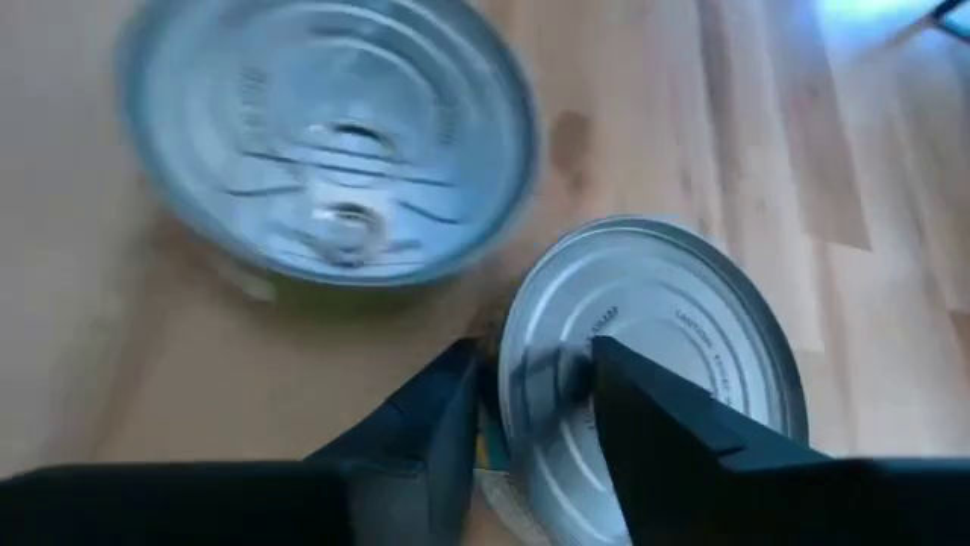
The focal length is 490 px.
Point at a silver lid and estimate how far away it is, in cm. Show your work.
Pixel: (331, 116)
Endpoints: (137, 142), (535, 142)
Size in the image = 535 - 137 = 398 px
Actual size ≈ 8.2 cm
Distance = focal length × actual size / size in the image = 490 × 8.2 / 398 = 10.1 cm
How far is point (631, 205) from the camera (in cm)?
16.9
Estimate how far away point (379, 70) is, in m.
0.113
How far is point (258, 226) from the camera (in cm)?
8.9
